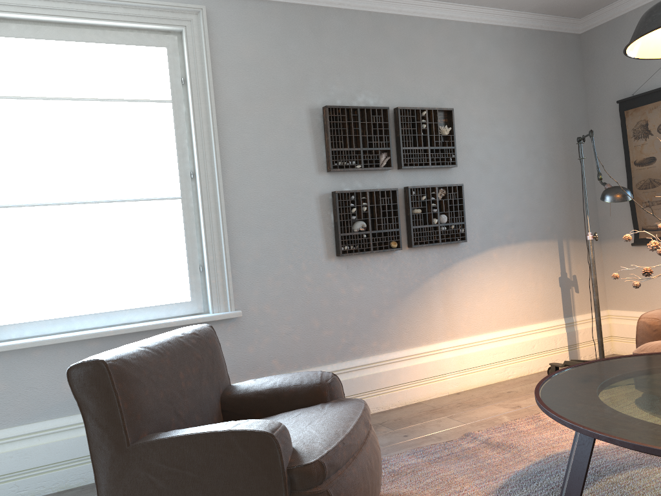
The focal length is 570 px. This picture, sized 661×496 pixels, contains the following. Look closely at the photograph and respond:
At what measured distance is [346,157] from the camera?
367cm

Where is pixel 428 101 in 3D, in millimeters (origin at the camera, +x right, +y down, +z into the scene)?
(696, -1007, 4046)

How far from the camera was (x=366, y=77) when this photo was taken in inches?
151

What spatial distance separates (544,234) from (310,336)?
83.3 inches

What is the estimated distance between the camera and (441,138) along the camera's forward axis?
400 centimetres

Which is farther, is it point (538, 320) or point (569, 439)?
point (538, 320)

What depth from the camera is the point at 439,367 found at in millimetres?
3927

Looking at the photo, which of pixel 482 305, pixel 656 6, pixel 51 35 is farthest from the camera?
pixel 482 305

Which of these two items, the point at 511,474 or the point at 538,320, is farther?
the point at 538,320

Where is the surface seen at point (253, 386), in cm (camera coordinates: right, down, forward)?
(-34, 62, 250)

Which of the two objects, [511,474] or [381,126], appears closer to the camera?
[511,474]

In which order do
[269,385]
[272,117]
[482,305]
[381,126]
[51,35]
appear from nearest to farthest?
[269,385] < [51,35] < [272,117] < [381,126] < [482,305]

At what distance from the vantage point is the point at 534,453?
2.68 metres

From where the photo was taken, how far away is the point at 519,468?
8.41ft

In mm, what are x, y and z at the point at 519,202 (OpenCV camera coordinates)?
(1447, -319, 4373)

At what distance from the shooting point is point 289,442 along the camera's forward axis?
1.83 metres

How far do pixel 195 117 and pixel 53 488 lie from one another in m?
2.10

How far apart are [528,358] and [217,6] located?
10.7 ft

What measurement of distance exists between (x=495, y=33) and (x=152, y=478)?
3888mm

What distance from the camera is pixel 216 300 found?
330cm

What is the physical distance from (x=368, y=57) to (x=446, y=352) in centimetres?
209

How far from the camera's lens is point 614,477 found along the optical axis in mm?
2374

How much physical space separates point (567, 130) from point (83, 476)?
4.18m
